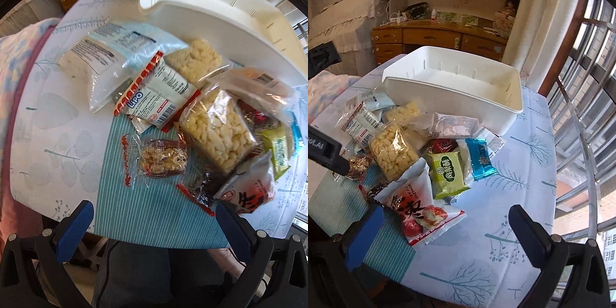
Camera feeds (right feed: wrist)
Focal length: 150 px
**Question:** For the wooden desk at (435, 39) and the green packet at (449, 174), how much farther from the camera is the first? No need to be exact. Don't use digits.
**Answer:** six hundred seventy-six millimetres

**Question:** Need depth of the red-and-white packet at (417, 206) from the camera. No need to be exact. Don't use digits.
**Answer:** one hundred seventy-nine millimetres

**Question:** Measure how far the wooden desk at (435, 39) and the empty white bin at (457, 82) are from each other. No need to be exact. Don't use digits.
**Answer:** seven hundred sixty millimetres

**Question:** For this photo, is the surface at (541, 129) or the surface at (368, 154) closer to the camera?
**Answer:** the surface at (368, 154)

